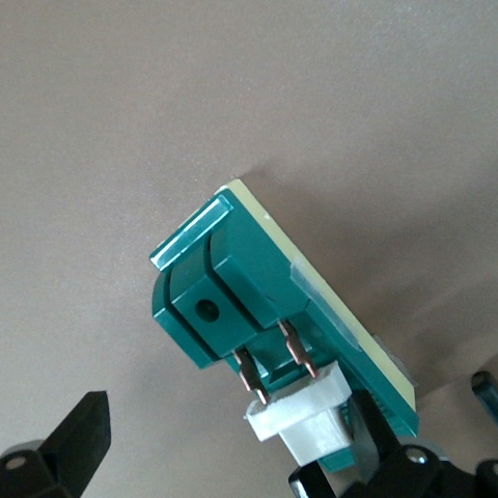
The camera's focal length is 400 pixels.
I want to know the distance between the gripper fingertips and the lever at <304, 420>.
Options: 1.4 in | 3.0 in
1.4 in
